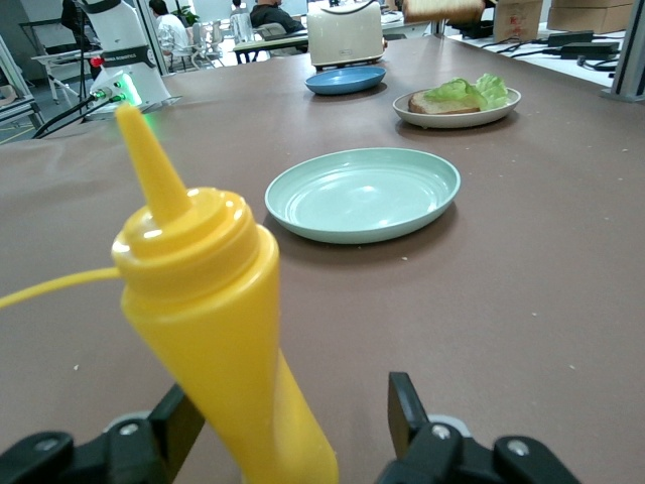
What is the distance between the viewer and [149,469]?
8.8cm

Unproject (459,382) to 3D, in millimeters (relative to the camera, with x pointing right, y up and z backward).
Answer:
(75, -78, -218)

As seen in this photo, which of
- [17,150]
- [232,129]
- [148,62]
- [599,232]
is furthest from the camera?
[148,62]

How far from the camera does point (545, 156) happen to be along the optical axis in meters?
0.459

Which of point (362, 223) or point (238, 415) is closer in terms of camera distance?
point (238, 415)

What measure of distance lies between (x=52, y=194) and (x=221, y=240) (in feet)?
2.040

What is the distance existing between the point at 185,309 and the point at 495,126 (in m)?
0.593

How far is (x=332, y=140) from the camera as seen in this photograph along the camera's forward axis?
24.09 inches

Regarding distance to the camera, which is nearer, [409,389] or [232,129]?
[409,389]

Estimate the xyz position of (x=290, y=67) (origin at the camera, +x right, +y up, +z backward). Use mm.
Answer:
(-120, 621, -1366)

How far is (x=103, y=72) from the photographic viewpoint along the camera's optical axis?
3.307ft

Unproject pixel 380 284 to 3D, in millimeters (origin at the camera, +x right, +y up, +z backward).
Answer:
(43, -32, -299)

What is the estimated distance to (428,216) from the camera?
0.328 metres

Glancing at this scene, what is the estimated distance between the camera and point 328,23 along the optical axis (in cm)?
115.6

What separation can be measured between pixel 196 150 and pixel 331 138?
0.233 metres

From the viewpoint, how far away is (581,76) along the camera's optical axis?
0.764 metres

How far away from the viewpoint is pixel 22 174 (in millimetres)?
675

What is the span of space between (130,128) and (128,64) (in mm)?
1154

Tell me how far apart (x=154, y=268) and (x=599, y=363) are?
0.789 ft

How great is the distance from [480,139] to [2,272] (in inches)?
23.14

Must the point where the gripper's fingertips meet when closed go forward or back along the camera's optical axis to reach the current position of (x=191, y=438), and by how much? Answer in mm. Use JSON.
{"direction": "back", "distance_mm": 23}

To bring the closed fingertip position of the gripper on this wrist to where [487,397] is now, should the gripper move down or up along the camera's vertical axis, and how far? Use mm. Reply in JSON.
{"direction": "down", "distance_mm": 23}

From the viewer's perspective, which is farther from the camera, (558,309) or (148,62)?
(148,62)

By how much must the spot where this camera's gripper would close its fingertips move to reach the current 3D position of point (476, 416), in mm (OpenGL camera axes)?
(89, -30, -36)

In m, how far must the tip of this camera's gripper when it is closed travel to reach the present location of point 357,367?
0.081

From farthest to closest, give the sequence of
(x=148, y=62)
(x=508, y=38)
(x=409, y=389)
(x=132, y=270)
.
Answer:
(x=508, y=38) → (x=148, y=62) → (x=409, y=389) → (x=132, y=270)

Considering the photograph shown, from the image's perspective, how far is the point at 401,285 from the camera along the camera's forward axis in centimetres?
29.5
